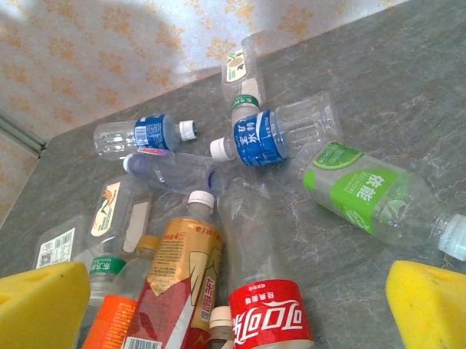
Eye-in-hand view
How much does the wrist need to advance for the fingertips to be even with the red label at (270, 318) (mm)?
80 mm

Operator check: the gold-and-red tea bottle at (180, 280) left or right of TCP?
left

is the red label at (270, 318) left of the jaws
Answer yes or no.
no

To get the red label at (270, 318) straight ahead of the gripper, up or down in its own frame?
down

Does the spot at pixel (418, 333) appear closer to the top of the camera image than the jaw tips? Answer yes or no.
no

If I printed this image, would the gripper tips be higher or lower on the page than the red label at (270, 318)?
higher

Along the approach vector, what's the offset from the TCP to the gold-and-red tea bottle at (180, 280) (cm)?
13.0 cm

